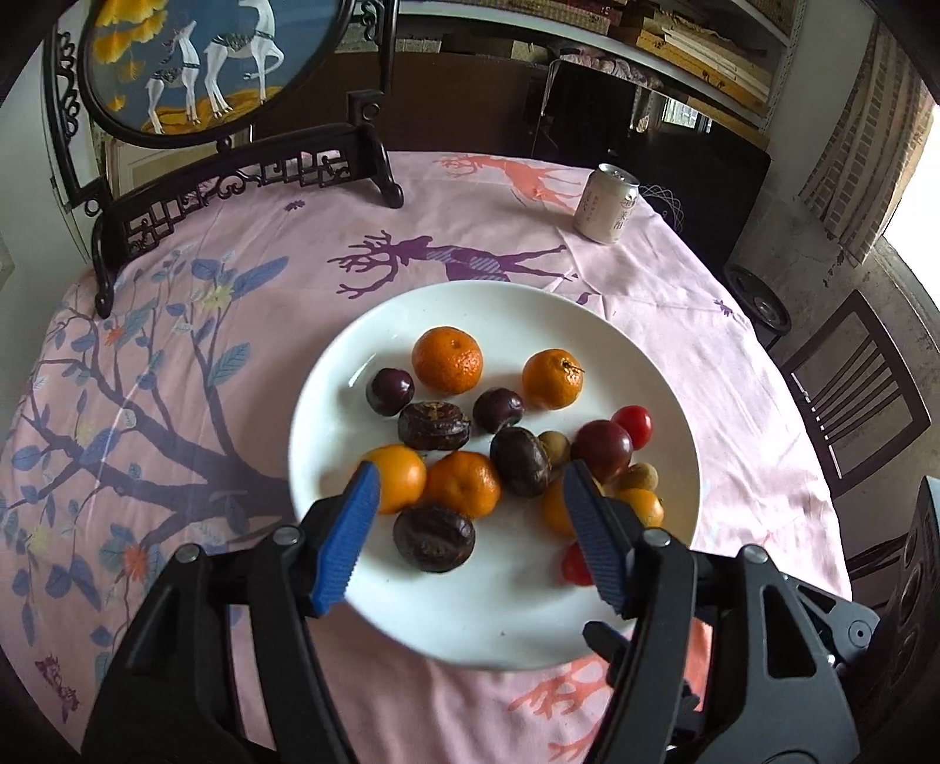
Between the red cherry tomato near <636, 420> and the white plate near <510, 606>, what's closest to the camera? The white plate.
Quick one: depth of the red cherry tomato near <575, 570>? 16.6 centimeters.
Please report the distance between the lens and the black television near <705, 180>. 125.7 centimeters.
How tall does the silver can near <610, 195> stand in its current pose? 8.3 centimeters.
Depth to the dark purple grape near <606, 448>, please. 19.4 centimeters.
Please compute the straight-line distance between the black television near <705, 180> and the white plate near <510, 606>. 185.9 centimeters.
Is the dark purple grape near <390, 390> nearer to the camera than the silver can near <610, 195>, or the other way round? The dark purple grape.
